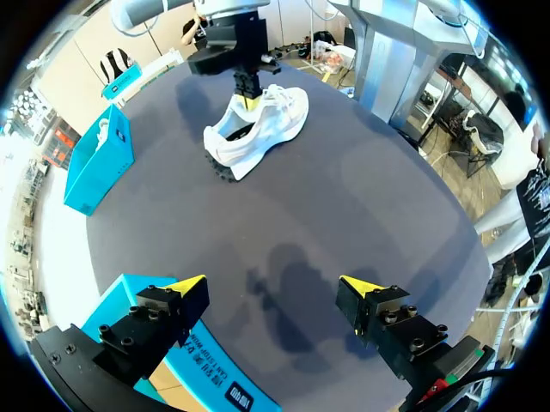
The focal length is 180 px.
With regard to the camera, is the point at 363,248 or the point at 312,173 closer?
the point at 363,248

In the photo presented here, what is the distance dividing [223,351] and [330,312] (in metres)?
0.21

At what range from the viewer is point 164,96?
568 mm

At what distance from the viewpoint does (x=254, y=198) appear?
35.5 centimetres

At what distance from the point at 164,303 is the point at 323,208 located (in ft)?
1.02

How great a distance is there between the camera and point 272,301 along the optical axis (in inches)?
11.34

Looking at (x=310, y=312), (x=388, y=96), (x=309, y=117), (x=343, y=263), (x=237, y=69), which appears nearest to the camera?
(x=237, y=69)

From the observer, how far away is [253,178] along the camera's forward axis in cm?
37.0

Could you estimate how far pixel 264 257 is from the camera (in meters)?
0.32

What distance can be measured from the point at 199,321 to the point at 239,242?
0.581ft

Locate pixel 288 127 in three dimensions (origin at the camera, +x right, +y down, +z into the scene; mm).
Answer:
(32, -178, 361)

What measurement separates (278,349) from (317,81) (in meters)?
0.71

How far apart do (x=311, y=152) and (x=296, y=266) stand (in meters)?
0.24

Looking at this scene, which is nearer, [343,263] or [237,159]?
[343,263]

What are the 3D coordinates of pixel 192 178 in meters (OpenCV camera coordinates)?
(-0.190, -0.073, 0.390)

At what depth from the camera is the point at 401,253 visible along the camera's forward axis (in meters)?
0.28

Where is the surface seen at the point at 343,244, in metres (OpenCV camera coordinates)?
(0.126, 0.061, 0.308)

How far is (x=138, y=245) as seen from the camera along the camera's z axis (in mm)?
351

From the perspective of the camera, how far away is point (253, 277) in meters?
0.31

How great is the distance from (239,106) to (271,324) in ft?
1.35

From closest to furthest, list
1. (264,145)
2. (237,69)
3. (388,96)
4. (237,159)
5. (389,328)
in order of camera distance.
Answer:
(389,328) → (237,69) → (237,159) → (264,145) → (388,96)

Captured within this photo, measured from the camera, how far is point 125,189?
41.7 cm

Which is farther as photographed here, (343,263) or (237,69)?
(343,263)
